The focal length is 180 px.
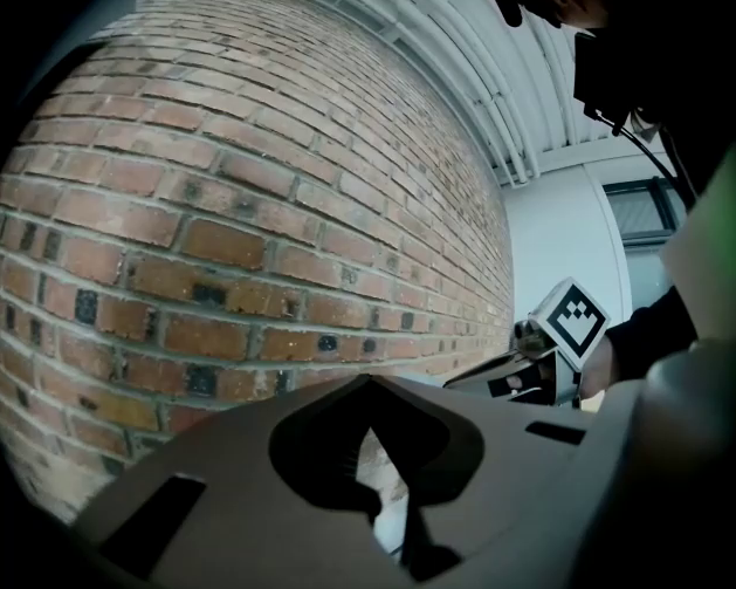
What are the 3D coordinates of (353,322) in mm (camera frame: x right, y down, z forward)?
(-24, 49, 302)

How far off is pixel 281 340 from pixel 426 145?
2.453 ft

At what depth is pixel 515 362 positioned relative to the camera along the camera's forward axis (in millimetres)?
150

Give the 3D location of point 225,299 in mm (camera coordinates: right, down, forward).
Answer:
(-176, 6, 183)

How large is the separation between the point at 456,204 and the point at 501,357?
64.3 centimetres

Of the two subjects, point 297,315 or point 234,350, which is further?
point 297,315

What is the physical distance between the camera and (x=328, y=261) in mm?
274

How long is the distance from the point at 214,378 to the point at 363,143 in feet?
1.67

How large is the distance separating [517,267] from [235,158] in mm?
2158

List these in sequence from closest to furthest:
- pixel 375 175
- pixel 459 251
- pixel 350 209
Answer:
pixel 350 209, pixel 375 175, pixel 459 251

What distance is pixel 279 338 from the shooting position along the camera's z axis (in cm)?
22.4

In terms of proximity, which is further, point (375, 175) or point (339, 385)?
point (375, 175)

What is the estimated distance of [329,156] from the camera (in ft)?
0.90

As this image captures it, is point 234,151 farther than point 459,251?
No

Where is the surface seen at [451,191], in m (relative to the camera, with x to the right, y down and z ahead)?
(0.326, -0.403, 0.595)

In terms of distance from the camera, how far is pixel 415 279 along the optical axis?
415 mm

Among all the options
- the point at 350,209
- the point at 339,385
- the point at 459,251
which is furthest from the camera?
the point at 459,251

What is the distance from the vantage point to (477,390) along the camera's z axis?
155mm

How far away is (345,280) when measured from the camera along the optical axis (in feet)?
0.96

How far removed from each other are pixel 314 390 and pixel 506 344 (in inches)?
62.00

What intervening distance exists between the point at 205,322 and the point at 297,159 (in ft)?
0.92

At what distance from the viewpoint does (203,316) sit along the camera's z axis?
0.543 feet

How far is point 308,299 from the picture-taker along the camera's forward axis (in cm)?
25.3
